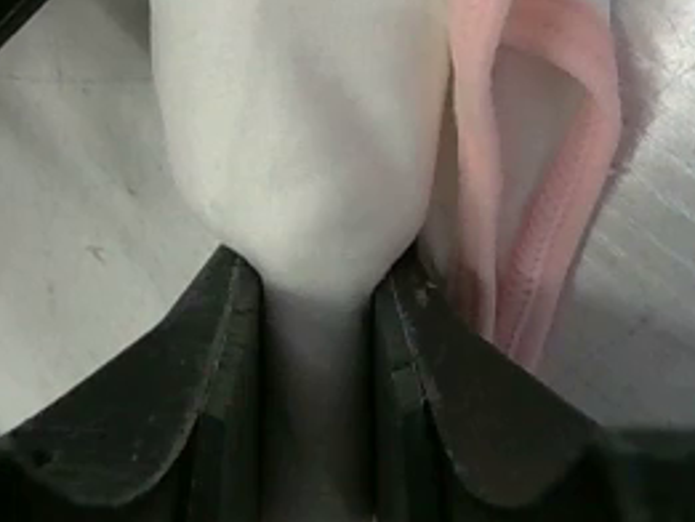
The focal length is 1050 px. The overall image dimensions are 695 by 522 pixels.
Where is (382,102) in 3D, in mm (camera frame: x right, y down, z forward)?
(4, -18, 118)

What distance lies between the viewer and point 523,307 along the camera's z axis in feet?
0.439

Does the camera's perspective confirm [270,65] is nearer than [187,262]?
Yes

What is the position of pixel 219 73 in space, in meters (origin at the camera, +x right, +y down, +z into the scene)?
(-0.015, -0.022, 0.120)

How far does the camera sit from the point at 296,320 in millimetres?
126

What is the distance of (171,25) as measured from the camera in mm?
124

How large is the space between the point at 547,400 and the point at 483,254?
1.61 inches

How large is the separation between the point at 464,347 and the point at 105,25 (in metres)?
0.110

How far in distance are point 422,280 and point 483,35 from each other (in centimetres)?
3.0

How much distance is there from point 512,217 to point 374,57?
27 millimetres

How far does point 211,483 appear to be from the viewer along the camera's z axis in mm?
76

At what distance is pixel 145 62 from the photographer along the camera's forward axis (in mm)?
179

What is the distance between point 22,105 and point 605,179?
12.8 centimetres

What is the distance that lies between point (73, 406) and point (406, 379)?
2.9 centimetres

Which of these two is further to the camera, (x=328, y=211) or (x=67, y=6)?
(x=67, y=6)

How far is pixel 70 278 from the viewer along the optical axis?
213 mm

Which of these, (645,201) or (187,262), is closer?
(645,201)

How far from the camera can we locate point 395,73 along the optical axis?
0.386ft

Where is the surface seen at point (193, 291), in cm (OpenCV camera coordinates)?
(-1.8, 0.3, 12.2)

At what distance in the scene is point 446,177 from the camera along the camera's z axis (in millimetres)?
129

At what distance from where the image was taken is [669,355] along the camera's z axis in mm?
130
